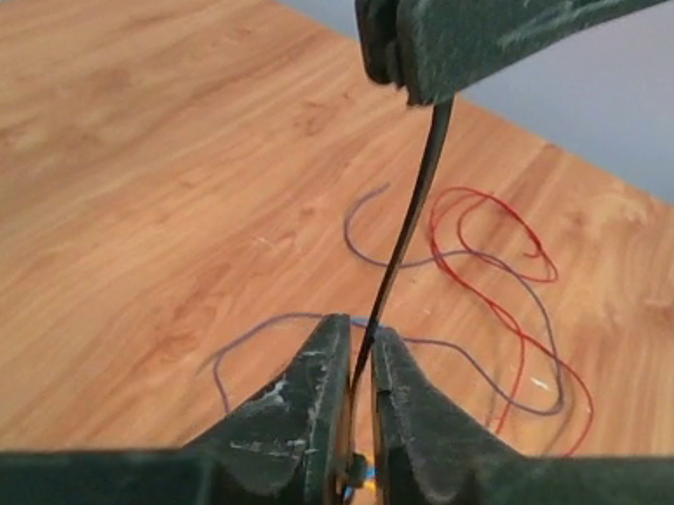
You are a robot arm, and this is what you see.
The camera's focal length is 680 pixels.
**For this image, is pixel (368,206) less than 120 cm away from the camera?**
yep

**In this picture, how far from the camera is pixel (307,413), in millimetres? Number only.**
93

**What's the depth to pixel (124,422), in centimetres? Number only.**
32.9

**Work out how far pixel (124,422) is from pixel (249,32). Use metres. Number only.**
0.433

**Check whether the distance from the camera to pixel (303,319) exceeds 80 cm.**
nope

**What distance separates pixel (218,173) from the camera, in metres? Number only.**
0.484

